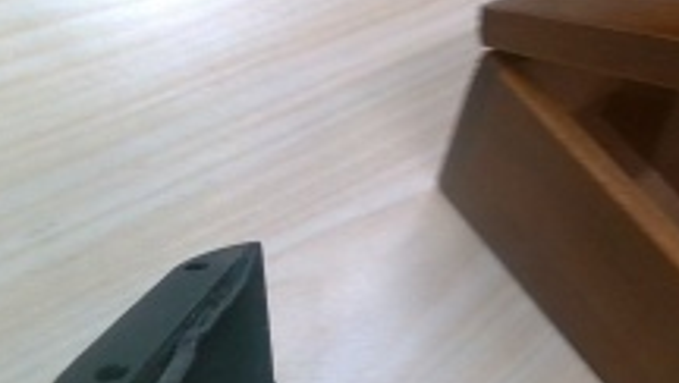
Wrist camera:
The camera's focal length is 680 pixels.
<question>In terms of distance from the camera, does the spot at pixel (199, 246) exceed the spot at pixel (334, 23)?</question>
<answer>No</answer>
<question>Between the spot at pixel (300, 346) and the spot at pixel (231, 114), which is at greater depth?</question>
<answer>The spot at pixel (231, 114)</answer>
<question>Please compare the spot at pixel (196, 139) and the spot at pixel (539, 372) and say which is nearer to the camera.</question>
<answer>The spot at pixel (539, 372)</answer>
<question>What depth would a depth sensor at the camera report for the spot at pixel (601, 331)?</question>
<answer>159 mm</answer>
